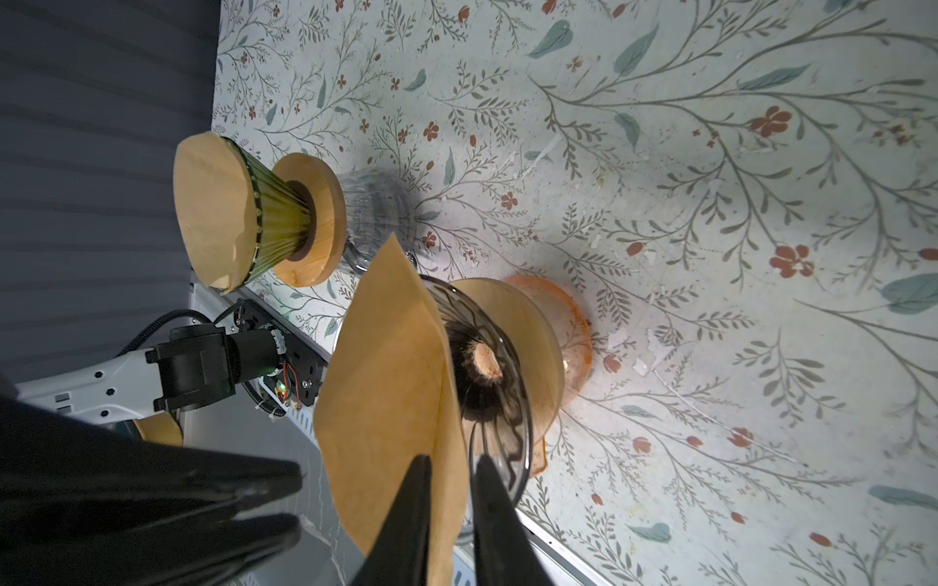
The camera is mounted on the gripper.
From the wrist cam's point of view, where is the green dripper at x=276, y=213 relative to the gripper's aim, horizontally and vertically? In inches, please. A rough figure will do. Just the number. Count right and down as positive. -4, -1
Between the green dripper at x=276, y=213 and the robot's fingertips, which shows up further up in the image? the green dripper at x=276, y=213
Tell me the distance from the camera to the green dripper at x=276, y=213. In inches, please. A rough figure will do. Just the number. 8
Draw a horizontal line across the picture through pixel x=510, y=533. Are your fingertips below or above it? above
